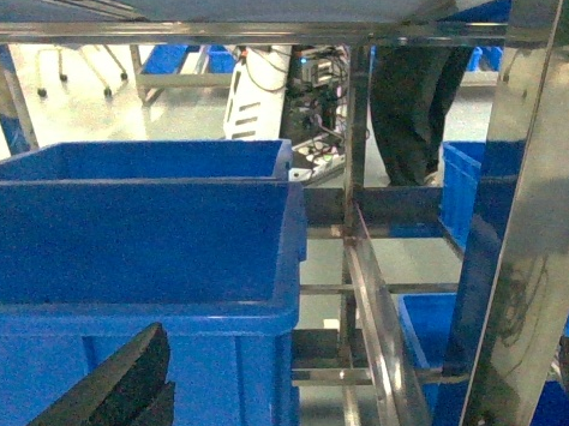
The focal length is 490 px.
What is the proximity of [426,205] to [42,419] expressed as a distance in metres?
1.007

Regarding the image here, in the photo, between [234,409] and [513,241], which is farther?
[234,409]

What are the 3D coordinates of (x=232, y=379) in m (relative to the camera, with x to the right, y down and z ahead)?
(-0.036, 0.118, 0.346)

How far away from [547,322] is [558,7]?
5.09 inches

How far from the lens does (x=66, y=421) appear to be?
0.245ft

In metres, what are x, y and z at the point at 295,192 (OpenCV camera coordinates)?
(0.015, -0.025, 0.597)

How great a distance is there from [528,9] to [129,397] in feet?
0.545

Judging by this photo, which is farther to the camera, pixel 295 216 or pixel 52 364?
pixel 295 216

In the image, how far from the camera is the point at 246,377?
0.350 m

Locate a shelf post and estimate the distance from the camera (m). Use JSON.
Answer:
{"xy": [527, 232], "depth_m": 0.181}

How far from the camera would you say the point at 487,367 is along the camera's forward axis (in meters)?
0.219

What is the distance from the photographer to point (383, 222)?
1028 mm

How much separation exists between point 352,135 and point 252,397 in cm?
67.2

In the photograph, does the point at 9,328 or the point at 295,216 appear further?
the point at 295,216

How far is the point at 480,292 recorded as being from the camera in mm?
209

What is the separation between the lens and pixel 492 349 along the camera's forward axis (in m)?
0.213

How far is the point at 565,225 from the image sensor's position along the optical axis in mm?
177

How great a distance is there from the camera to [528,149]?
0.540 feet
